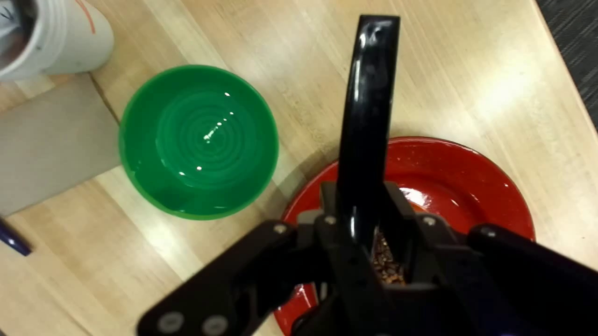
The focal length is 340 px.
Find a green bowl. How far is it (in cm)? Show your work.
Location: (140, 121)
Edge pixels: (118, 142), (278, 142)
Apparent size = 278 - 118 = 160 px
Real size: about 11.9 cm
Distance = focal length * real size / apparent size = 340 * 11.9 / 160 = 25.3 cm
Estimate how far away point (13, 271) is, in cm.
32.2
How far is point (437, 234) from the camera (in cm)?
11.8
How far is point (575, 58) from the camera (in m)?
1.10
